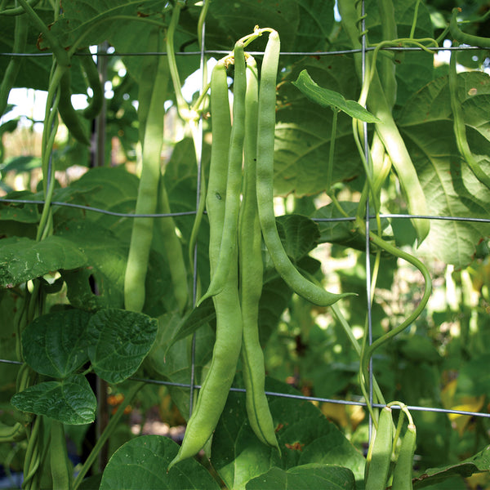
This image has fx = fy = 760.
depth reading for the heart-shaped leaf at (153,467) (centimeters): 43.7
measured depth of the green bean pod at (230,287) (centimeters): 43.1
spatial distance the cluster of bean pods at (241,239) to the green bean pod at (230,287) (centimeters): 2.8
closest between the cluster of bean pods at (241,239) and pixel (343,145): cluster of bean pods at (241,239)
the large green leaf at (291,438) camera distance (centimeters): 47.5
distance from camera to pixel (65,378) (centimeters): 46.8
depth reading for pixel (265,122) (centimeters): 41.9
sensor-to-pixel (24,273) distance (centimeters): 43.6
